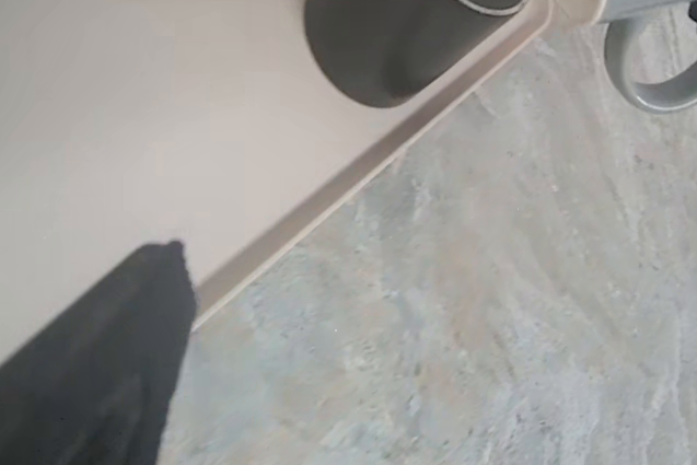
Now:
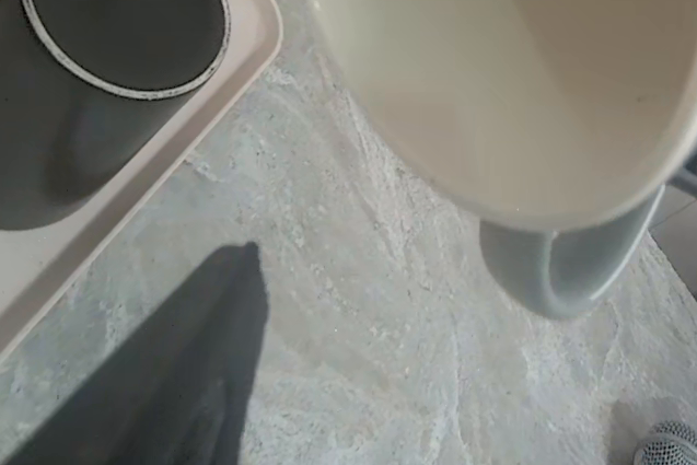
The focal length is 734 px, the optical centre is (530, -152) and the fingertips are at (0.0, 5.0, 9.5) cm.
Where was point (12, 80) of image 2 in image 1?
out of view
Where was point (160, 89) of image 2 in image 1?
[490, 7]
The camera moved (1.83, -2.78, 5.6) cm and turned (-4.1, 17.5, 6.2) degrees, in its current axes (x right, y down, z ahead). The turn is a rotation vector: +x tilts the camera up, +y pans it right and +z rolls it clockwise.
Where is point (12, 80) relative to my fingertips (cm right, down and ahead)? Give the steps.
Same point in image 1: out of view, so can't triangulate
Depth by eye ≈ 24.9 cm
Right of the camera ≈ -17.6 cm
Down from the camera ≈ 7.3 cm
From the fingertips = (right, down, depth) - fingertips = (-17.6, 7.3, 24.9) - (0.0, 5.0, 9.5) = (-17.6, 2.3, 15.4) cm
Would closing now pinch that exact spot? no
